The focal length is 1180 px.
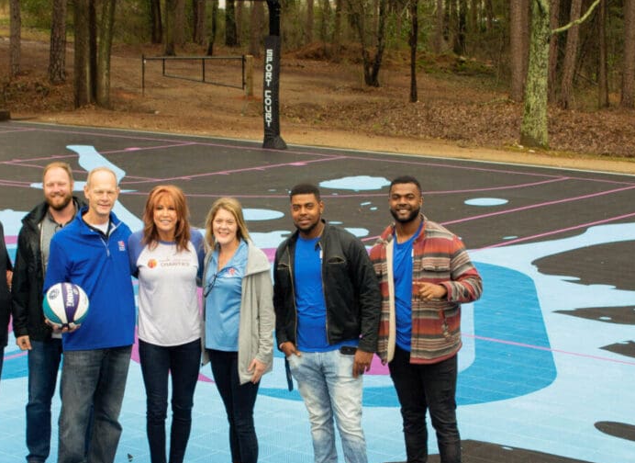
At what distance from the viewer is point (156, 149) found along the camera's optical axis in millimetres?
24606

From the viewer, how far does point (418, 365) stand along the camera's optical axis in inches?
250

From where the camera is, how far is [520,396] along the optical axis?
9049 mm

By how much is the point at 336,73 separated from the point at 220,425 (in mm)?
39678

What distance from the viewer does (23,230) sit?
6.41 m

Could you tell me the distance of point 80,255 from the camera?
6.19 meters

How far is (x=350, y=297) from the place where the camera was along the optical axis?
622cm

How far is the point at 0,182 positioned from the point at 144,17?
34.4 metres

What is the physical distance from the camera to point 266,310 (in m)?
6.23

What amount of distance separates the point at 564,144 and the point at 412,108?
24.3 ft

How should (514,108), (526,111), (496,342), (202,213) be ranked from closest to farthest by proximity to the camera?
1. (496,342)
2. (202,213)
3. (526,111)
4. (514,108)

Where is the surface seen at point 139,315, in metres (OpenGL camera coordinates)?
(-1.07, -0.50, -7.02)

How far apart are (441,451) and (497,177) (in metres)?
15.7

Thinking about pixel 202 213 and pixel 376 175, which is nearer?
pixel 202 213

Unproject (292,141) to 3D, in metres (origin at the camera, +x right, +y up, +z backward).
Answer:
(-0.60, 2.04, -27.38)

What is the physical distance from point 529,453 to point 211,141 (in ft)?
65.3

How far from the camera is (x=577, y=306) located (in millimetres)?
12241

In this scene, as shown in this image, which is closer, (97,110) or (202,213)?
(202,213)

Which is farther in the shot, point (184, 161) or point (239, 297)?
point (184, 161)

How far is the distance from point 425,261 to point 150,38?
46.8 metres

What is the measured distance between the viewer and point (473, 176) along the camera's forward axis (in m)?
21.9

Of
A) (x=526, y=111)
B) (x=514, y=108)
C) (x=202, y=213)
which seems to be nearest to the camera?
(x=202, y=213)

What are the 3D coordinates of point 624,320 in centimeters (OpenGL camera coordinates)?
(296, -87, -1172)
